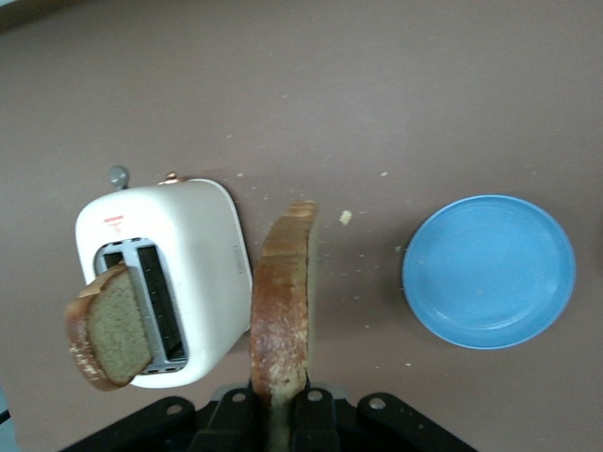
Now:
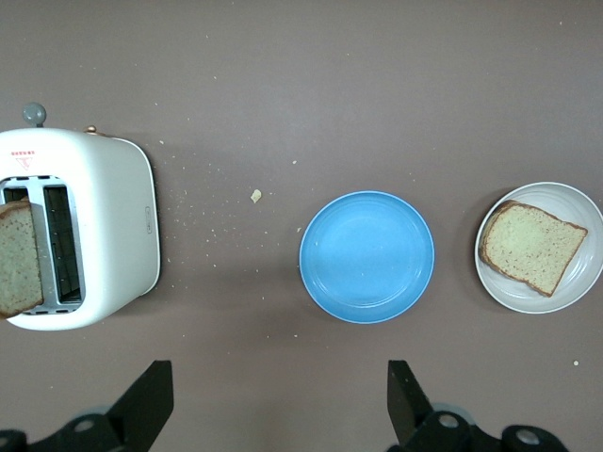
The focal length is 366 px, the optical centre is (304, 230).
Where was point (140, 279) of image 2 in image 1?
[238, 322]
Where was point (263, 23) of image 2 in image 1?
[328, 25]
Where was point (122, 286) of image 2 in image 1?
[222, 335]
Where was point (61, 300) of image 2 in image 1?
[168, 358]
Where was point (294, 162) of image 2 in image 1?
[383, 174]
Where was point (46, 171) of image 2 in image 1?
[136, 234]
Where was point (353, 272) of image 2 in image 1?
[469, 290]
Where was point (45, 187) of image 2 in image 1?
[138, 248]
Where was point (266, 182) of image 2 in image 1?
[354, 200]
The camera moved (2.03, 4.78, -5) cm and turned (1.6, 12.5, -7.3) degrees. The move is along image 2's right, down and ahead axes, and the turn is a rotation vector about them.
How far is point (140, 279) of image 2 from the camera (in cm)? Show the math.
Match in image 1: (238, 322)
Lens distortion: small
Without the rotation = (238, 322) rotated by (-1.6, -12.5, 7.3) degrees = (137, 325)
Shift in y = 325 - 279 = 46 px
Pixels from centre = 325 - 230 = 95 px
Depth = (focal length * move down - pixels from centre * move ahead) / shift = (366 * 4.78 - 95 * (-5)) / 46 = (1749.48 - (-475)) / 46 = 2224.48 / 46 = 48.4 cm
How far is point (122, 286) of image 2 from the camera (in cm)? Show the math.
Match in image 1: (222, 335)
Lens distortion: small
Without the rotation = (222, 335) rotated by (-1.6, -12.5, 7.3) degrees = (116, 338)
Shift in y = 338 - 286 = 52 px
Pixels from centre = 338 - 230 = 108 px
Depth = (focal length * move down - pixels from centre * move ahead) / shift = (366 * 4.78 - 108 * (-5)) / 52 = (1749.48 - (-540)) / 52 = 2289.48 / 52 = 44.0 cm
